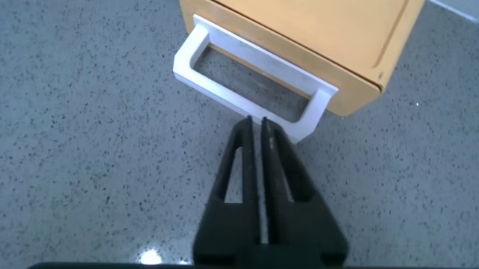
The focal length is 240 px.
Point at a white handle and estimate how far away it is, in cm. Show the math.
Position in the image: (206, 33)
Edges: (183, 44), (319, 117)
Size in pixels = √((319 - 183)² + (117 - 44)²) = 154 px
True size ≈ 14.5 cm
Depth = focal length × true size / size in pixels = 240 × 14.5 / 154 = 22.6 cm
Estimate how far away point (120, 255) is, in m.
0.224
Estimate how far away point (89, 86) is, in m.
0.262
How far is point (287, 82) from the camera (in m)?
0.243
